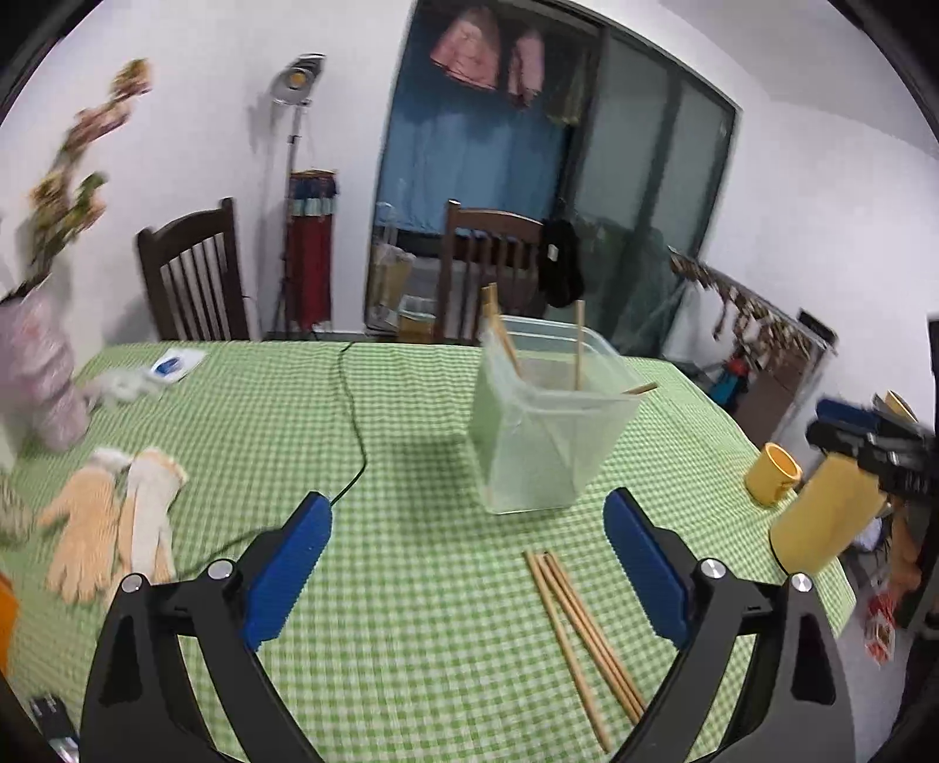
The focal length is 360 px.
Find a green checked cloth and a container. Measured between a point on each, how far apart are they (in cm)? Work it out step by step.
Green checked cloth: at (415, 647), depth ≈ 25.3 cm
Container: at (543, 438), depth ≈ 32.6 cm
Gap in the image plane ≈ 21.1 cm
Depth gap = 32.6 − 25.3 = 7.3 cm
Total distance = √(gap in the image plane² + depth gap²) = √(21.1² + 7.3²) = 22.3 cm
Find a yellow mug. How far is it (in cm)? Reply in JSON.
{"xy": [761, 483], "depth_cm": 46.2}
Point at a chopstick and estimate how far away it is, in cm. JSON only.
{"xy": [533, 560], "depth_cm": 34.5}
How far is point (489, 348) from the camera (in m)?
0.360
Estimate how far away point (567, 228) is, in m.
1.054
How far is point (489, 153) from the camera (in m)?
2.566
